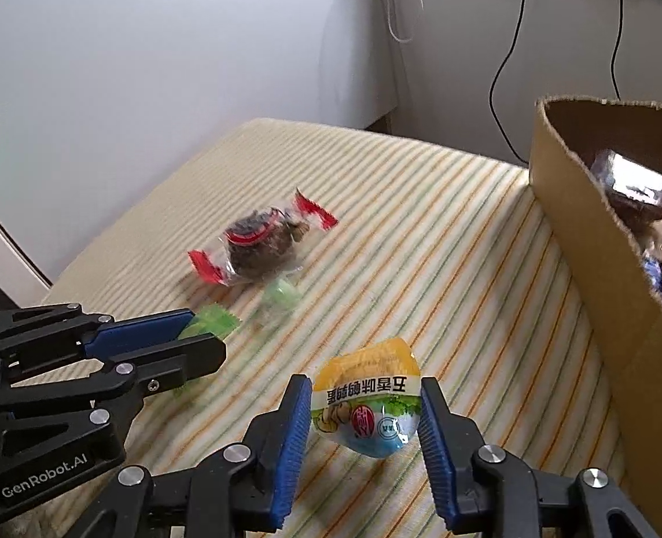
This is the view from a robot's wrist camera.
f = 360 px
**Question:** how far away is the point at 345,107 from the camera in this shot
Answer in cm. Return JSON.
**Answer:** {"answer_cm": 52.2}

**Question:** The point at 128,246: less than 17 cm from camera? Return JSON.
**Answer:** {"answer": false}

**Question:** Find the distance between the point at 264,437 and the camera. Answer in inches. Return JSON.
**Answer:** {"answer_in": 3.2}

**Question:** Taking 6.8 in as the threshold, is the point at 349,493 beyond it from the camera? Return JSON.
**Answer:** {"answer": false}

